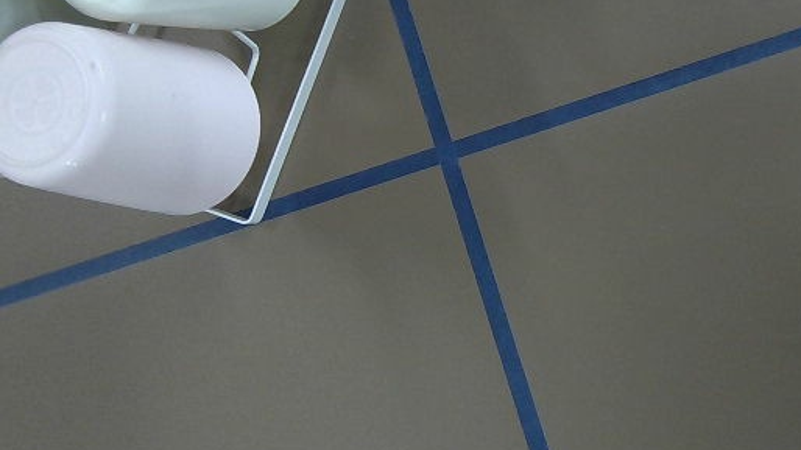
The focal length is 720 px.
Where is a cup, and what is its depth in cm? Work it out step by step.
Location: (116, 119)
Endpoints: (110, 202), (139, 38)
Span in the image = sqrt((139 - 110)**2 + (202 - 38)**2) = 167 px
Physical span ~ 6.2 cm
Distance = focal length * physical span / span in the image = 720 * 6.2 / 167 = 26.7 cm
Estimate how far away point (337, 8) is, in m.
0.41
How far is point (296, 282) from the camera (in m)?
0.40
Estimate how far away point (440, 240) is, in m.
0.39
